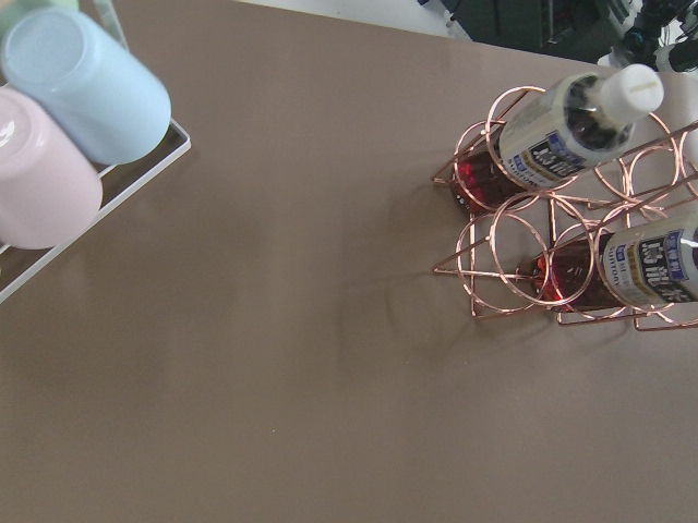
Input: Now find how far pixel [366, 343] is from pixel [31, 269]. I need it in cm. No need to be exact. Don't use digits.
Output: Twenty-eight centimetres
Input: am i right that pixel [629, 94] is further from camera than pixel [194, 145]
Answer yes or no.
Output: No
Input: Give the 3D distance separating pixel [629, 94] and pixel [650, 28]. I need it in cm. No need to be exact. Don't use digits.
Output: Forty-eight centimetres
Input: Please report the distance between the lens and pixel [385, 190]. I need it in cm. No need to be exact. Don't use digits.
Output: Forty-eight centimetres
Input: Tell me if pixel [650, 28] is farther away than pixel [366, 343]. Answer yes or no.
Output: Yes
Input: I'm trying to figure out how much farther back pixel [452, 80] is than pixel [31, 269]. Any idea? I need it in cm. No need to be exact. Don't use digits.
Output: Thirteen centimetres
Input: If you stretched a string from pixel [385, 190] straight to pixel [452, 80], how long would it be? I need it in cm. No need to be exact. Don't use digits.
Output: Fifteen centimetres
